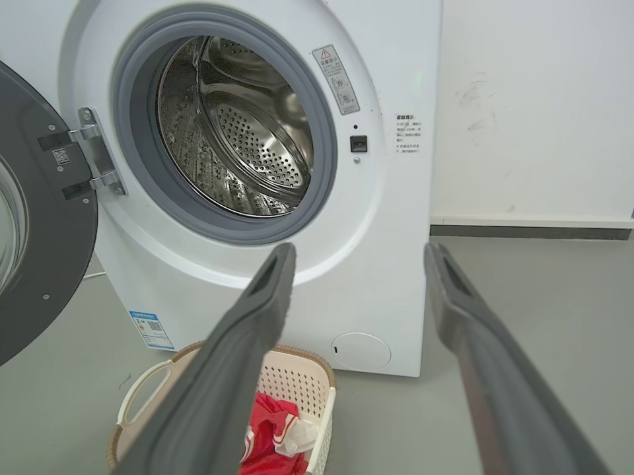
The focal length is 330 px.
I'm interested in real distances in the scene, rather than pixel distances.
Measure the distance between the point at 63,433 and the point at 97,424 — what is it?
0.063 meters

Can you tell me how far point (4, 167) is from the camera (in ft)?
1.459

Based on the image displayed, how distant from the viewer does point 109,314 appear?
38.49 inches

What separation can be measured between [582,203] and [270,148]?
957 millimetres

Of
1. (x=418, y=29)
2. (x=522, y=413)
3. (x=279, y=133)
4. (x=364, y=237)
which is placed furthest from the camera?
(x=279, y=133)

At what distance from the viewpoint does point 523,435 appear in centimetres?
5.4

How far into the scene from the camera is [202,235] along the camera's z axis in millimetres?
593

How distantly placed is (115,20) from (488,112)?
86.1cm

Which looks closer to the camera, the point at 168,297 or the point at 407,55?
the point at 407,55

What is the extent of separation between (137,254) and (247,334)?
0.630 meters

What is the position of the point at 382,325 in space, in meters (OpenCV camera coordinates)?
(0.115, 0.155, 0.571)

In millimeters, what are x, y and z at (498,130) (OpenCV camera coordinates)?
(522, -310, 884)

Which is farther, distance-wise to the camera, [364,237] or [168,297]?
[168,297]

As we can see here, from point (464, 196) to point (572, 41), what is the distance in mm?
484

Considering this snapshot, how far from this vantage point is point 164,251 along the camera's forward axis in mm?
623

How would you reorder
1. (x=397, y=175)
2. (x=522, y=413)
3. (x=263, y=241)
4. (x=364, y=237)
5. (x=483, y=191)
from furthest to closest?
(x=483, y=191) → (x=263, y=241) → (x=364, y=237) → (x=397, y=175) → (x=522, y=413)

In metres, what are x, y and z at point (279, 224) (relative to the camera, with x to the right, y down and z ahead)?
(-0.060, -0.022, 0.535)

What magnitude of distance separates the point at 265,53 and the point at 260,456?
1.850ft

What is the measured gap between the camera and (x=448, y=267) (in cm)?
9.5

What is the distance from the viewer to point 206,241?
59.5cm

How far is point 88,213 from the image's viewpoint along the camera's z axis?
1.784 ft

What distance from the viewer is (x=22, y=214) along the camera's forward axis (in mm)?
468

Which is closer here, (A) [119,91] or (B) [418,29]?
(B) [418,29]
